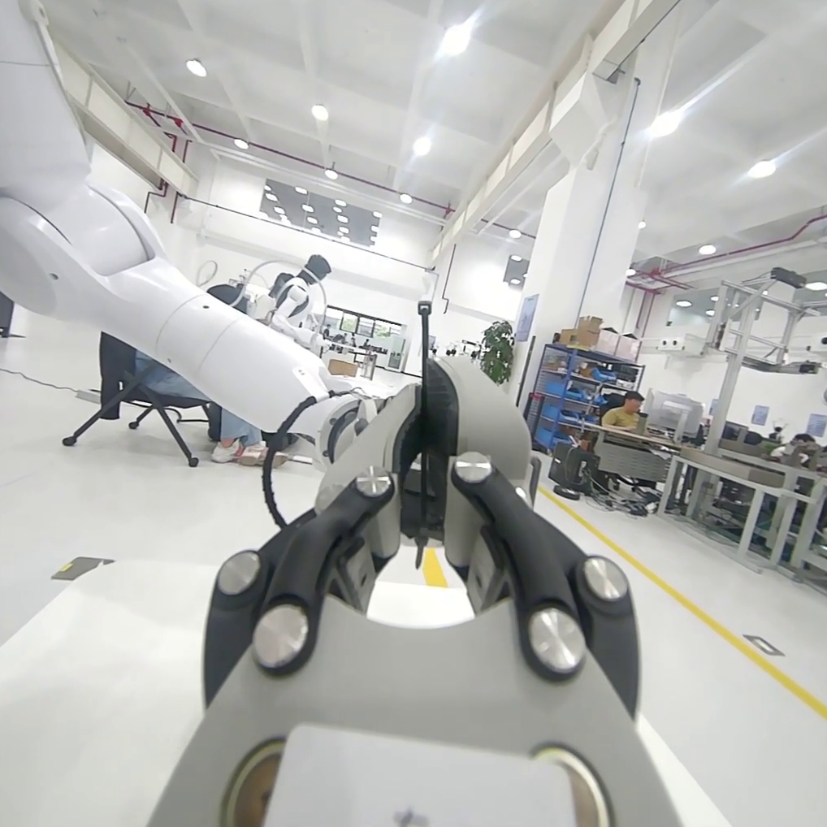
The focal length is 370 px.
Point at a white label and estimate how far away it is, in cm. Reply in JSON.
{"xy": [342, 782], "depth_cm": 4.3}
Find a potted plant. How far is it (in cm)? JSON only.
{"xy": [497, 341], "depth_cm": 600.2}
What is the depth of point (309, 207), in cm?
704.4
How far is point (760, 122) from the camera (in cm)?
423.5
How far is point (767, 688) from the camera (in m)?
1.487
